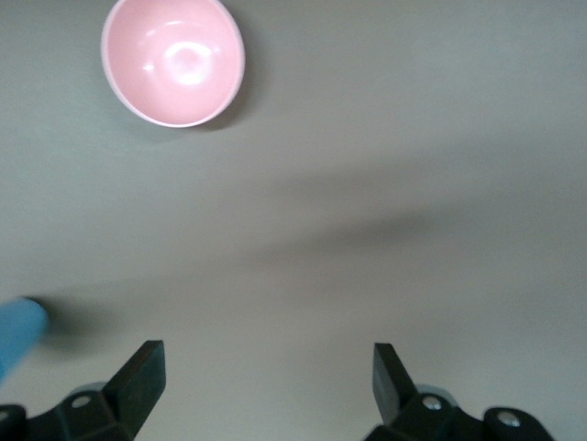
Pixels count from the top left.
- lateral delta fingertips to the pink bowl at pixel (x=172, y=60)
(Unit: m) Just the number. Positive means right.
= -0.123
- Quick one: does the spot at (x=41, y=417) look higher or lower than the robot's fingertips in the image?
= lower
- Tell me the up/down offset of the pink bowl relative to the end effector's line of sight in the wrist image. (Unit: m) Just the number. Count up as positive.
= 0.211
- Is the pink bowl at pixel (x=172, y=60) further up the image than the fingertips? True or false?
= true
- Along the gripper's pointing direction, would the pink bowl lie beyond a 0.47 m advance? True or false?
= false
